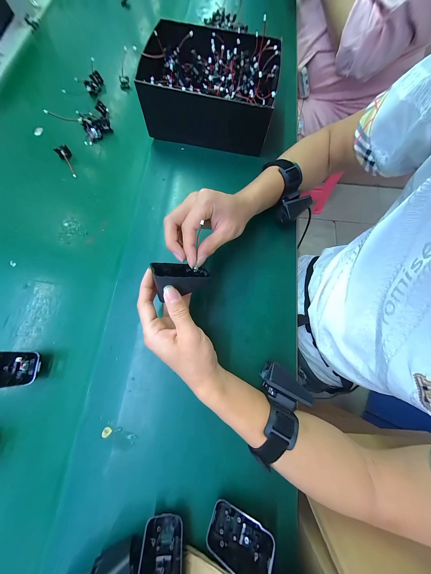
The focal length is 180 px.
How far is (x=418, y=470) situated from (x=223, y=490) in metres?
0.223

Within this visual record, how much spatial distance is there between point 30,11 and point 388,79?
3.557ft

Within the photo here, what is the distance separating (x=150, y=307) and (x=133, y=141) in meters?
0.422

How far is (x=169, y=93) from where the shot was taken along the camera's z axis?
0.995 feet

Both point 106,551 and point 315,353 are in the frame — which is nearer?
point 106,551

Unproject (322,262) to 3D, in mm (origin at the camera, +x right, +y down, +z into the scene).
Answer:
(233, -54, 396)

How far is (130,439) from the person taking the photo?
24.4 centimetres

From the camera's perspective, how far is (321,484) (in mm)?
192

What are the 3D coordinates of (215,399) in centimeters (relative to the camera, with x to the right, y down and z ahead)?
(0.0, 12.4, 20.2)

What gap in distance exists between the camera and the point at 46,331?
0.927 feet

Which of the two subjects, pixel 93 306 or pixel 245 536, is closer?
pixel 245 536

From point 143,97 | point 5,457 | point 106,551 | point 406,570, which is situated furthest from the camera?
point 143,97

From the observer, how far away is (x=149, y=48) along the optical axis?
415 millimetres

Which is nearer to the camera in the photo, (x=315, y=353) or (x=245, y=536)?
(x=245, y=536)

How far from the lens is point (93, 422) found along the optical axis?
246 millimetres

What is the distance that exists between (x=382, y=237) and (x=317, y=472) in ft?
0.937

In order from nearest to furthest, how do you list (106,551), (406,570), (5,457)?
(406,570) < (106,551) < (5,457)

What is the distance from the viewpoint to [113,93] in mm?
440

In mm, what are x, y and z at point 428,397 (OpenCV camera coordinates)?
(224, 117, 193)

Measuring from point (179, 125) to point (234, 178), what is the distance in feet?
0.490

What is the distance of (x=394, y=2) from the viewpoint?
15.10 inches

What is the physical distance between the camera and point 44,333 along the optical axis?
0.281 metres

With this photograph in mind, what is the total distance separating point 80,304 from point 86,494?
10.03 inches
